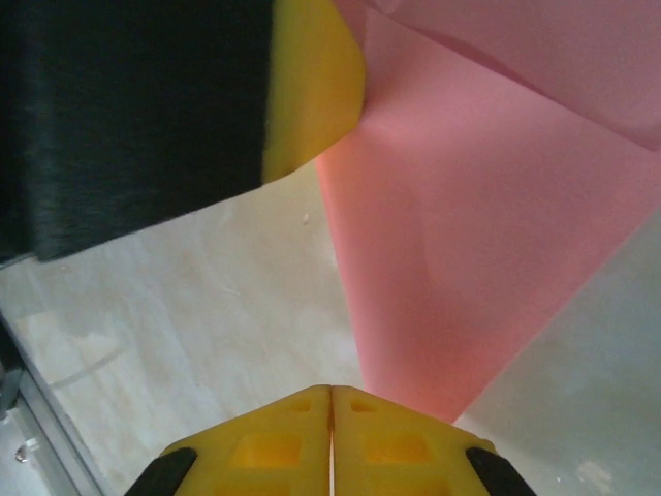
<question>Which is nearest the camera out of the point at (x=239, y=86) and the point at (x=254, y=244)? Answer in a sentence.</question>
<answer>That would be the point at (x=239, y=86).</answer>
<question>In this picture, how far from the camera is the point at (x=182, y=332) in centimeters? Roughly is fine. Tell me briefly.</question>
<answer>About 15 centimetres from the camera.</answer>
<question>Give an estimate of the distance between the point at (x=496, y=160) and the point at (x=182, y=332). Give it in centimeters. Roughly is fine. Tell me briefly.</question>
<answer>About 13 centimetres.</answer>
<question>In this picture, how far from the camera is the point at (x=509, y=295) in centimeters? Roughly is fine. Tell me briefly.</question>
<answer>9 centimetres from the camera.</answer>
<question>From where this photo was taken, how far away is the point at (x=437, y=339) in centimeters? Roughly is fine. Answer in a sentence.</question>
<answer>It's 10 centimetres away.</answer>
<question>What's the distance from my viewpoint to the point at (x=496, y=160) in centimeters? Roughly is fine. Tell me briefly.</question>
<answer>Maybe 8 centimetres.</answer>
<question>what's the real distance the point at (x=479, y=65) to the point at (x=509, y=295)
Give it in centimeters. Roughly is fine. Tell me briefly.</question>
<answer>About 5 centimetres.</answer>
